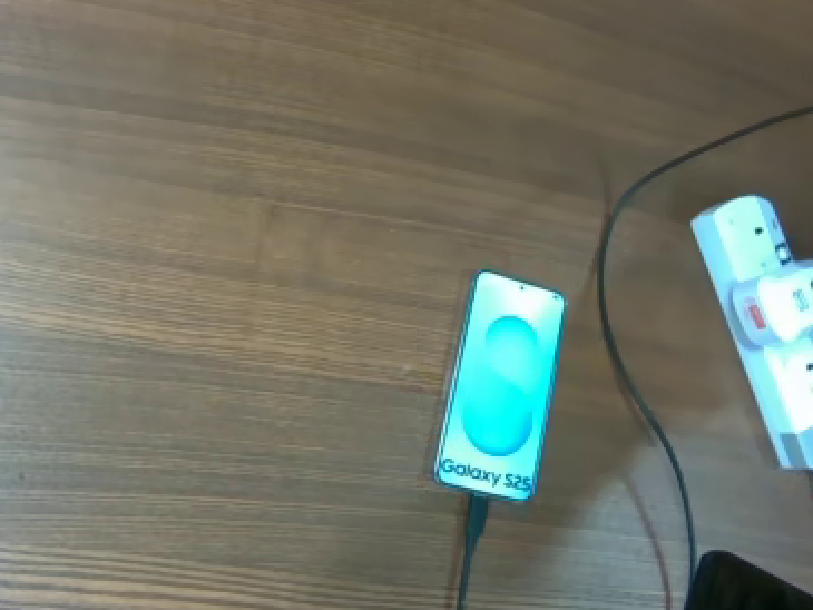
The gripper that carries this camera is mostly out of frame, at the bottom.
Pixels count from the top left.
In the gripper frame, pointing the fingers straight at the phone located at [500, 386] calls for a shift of 102 mm right and 171 mm down.
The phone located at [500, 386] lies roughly 400 mm from the fingertips.
